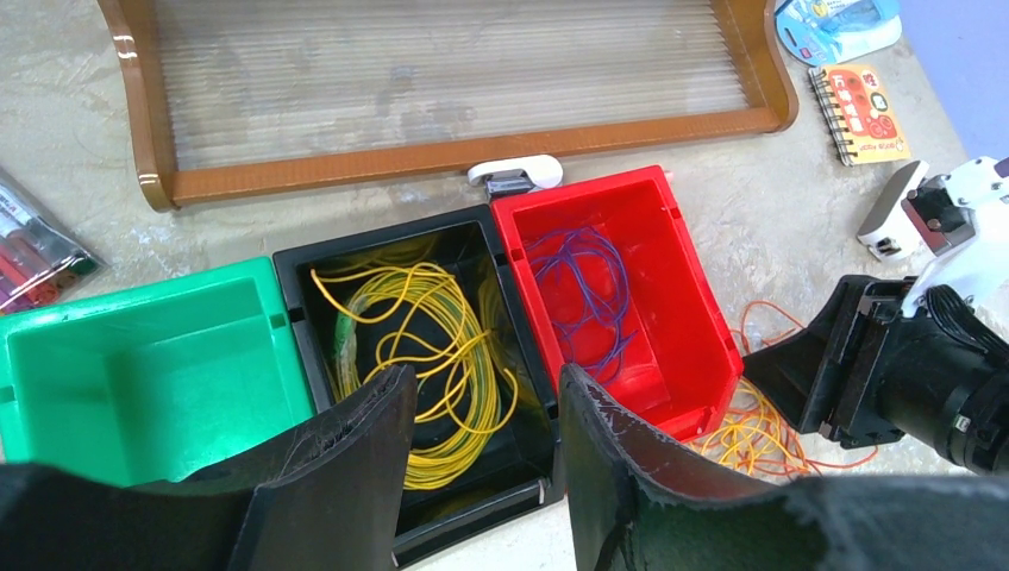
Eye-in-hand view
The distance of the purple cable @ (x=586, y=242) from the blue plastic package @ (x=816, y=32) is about 367 millimeters.
